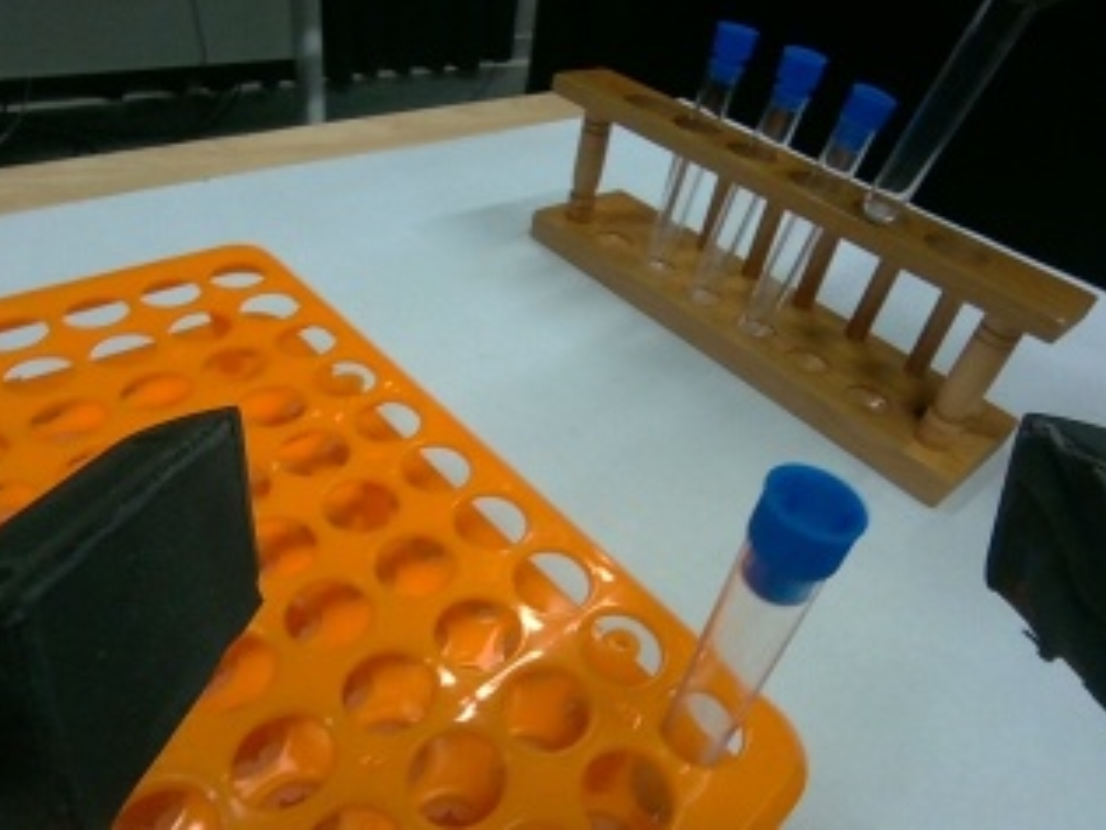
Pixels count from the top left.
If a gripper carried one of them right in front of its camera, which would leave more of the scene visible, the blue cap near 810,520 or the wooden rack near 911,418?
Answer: the blue cap
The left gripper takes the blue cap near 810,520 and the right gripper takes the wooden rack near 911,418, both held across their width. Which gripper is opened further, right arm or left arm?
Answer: right arm
